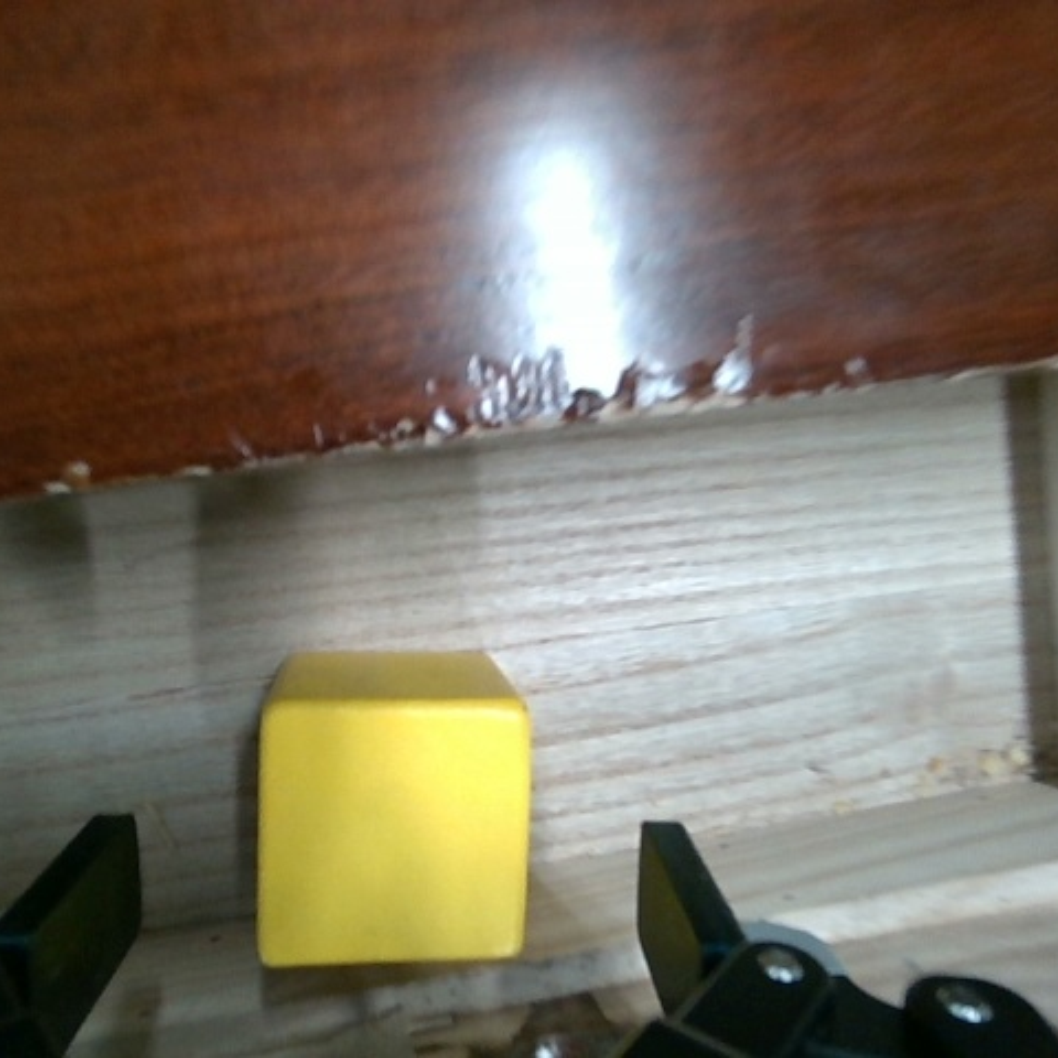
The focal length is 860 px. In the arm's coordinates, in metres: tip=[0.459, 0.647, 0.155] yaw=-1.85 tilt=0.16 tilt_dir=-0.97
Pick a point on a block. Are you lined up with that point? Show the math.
Block: pixel (395, 805)
Going straight down, the gripper lands at: (396, 842)
Offset right in the image ≈ -0.001 m
Offset up in the image ≈ 0.009 m
Image right, in the arm's axes = (cos(yaw), sin(yaw)) = (cos(-1.85), sin(-1.85)) = (-0.276, -0.961)
Image up, in the arm's axes = (-sin(yaw), cos(yaw)) = (0.961, -0.276)
Move = offset right × image right + offset up × image up = -0.001 × (-0.276, -0.961) + 0.009 × (0.961, -0.276) = (0.009, -0.002) m
Target = tip + move = (0.459, 0.647) + (0.009, -0.002) = (0.468, 0.645) m
Distance to move = √(0.009² + (-0.002)²) = 0.009 m
Lined up (within 0.02 m)? 0.009 < 0.02, so yes
